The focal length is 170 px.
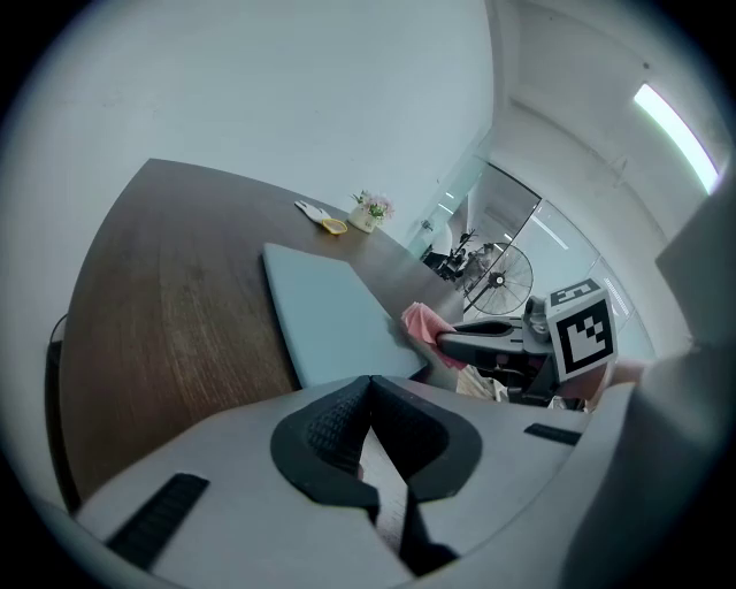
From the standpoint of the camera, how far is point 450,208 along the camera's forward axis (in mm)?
2016

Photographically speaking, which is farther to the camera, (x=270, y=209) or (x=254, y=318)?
(x=270, y=209)

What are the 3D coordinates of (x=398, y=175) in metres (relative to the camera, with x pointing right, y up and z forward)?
(0.189, 0.799, 1.048)

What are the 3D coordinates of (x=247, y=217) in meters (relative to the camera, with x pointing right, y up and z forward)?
(-0.229, 0.139, 0.271)

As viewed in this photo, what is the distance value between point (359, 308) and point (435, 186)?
176.4 centimetres

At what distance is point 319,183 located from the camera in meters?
0.706

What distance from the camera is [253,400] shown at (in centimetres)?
9.6

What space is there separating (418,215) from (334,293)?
5.501 ft

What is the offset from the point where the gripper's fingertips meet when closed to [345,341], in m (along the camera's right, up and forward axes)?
(-0.034, 0.003, 0.065)

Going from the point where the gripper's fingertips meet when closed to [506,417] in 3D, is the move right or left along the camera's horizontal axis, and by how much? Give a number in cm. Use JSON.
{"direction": "right", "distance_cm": 4.6}

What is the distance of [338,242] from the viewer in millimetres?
439

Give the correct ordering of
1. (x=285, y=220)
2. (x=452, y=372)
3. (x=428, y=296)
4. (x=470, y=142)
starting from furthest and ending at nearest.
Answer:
(x=470, y=142)
(x=428, y=296)
(x=285, y=220)
(x=452, y=372)

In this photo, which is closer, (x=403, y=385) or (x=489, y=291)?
(x=403, y=385)

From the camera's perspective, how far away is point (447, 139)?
1097 millimetres

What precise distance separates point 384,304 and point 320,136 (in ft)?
2.370

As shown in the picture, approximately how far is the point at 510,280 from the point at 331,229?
207.3cm

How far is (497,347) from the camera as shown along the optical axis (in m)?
0.151

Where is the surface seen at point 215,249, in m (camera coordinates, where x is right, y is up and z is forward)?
(-0.195, 0.055, 0.172)

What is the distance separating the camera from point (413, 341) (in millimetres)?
249

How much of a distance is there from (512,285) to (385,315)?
2.110 metres

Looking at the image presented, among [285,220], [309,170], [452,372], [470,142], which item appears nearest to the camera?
[452,372]

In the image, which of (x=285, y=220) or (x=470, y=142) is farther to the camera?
(x=470, y=142)

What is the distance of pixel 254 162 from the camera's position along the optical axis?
0.452 m

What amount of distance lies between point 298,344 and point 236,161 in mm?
661

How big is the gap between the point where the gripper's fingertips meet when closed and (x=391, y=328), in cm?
13.0

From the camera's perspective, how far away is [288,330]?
146 mm

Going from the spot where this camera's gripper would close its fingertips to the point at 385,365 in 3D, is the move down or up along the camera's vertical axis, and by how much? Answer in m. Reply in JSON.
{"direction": "down", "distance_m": 0.025}
